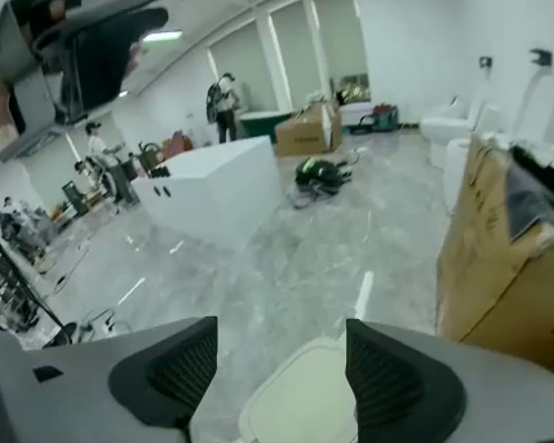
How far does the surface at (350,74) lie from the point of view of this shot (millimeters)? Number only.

2769

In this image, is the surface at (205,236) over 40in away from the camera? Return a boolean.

true

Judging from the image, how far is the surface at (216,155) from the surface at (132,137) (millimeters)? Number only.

6179

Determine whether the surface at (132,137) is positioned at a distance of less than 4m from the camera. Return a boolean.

false

